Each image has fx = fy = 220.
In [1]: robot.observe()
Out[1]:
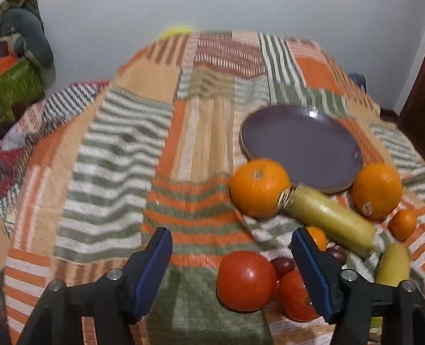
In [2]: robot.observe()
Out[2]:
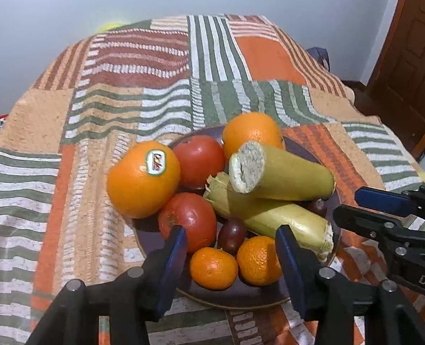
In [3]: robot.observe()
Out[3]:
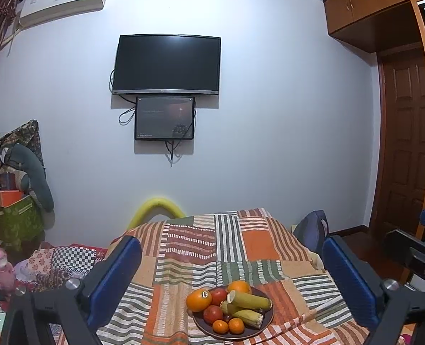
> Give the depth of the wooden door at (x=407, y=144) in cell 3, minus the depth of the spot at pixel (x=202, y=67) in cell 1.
1020 millimeters.
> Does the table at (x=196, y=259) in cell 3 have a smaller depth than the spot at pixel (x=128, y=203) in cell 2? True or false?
False.
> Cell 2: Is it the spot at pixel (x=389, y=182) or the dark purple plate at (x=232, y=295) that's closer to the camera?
The dark purple plate at (x=232, y=295).
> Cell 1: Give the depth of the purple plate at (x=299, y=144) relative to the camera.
319 millimeters.
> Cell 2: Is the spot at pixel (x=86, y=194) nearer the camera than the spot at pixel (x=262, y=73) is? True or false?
True.
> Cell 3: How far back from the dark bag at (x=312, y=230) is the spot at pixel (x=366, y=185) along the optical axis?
402 millimeters.
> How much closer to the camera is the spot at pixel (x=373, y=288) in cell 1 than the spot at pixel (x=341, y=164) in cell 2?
175 millimeters.
